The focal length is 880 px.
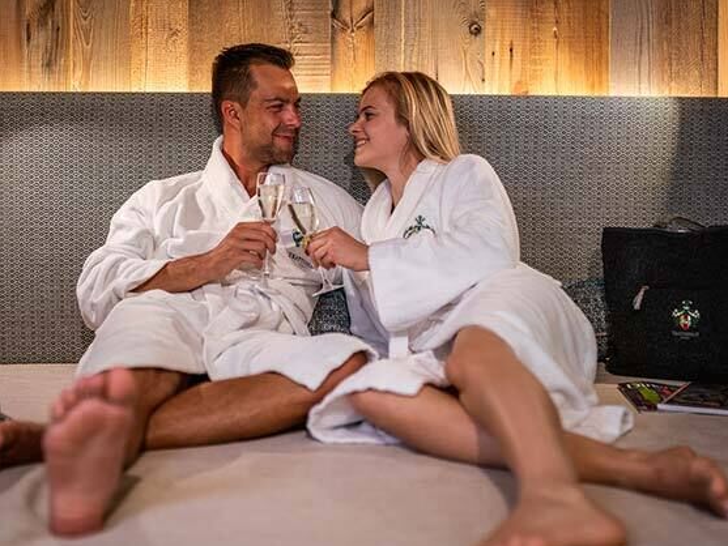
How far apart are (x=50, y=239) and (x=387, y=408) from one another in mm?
1271

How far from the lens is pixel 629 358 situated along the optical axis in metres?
2.25

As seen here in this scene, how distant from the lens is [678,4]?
9.03ft

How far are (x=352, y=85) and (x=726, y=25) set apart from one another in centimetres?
116

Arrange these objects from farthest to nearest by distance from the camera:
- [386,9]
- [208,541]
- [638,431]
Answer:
[386,9] → [638,431] → [208,541]

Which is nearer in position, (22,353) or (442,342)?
(442,342)

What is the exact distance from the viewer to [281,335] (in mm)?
1923

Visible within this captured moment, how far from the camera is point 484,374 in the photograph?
145cm

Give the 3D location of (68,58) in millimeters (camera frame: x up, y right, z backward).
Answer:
(641, -879, -2571)

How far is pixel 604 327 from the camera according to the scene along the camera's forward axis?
92.9 inches

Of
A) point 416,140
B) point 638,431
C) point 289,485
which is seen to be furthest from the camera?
point 416,140

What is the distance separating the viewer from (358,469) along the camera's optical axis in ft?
4.94

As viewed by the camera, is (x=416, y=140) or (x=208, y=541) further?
(x=416, y=140)

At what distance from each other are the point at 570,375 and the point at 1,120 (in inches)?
67.2

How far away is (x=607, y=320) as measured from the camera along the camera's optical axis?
2353 millimetres

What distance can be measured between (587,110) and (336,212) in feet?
2.67

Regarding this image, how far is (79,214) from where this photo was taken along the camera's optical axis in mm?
2411

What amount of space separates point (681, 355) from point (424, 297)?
0.73 m

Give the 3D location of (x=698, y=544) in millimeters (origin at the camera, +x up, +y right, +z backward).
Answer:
(-358, 440, -1192)

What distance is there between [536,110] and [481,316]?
42.7 inches

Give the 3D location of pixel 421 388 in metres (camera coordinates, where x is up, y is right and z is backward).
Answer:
(-0.21, 0.10, -1.58)

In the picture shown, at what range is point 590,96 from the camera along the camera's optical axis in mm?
2618

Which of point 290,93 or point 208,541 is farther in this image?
point 290,93
